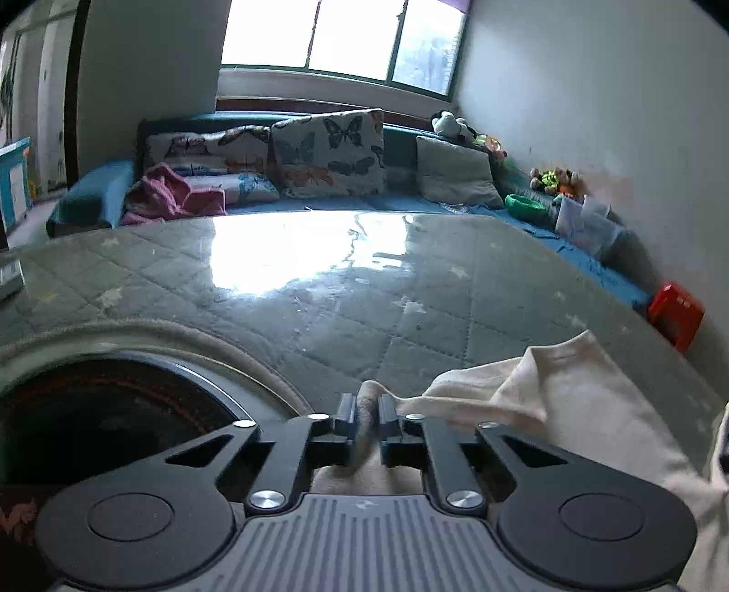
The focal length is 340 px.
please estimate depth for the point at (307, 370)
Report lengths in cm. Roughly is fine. around 20 cm
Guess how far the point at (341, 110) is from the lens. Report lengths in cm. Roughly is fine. around 193 cm
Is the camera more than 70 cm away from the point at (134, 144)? yes
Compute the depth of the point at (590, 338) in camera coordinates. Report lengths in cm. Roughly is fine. around 26 cm
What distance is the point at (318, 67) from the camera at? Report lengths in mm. around 2019 mm
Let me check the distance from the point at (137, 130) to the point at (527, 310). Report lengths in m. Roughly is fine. around 1.81 m
